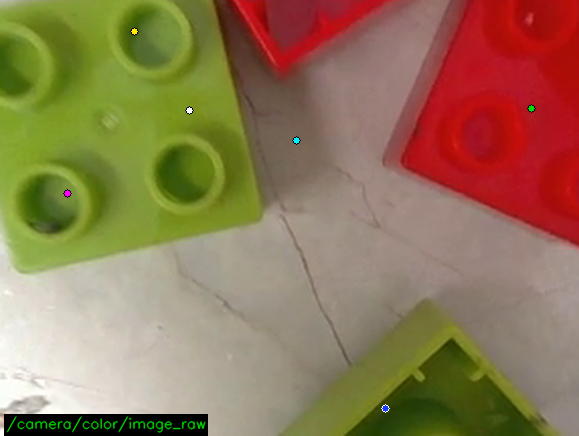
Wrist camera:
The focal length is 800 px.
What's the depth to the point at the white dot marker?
9.9 centimetres
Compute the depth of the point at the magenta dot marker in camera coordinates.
10.0 centimetres
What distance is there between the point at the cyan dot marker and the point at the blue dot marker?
4.1 centimetres
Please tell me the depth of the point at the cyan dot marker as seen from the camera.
12.0 centimetres
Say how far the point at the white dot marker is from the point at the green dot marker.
4.3 centimetres
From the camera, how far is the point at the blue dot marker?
10.7 centimetres
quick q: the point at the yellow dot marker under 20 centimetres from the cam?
yes
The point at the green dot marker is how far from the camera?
10.1 centimetres
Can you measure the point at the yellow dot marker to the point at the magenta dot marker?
2.1 centimetres
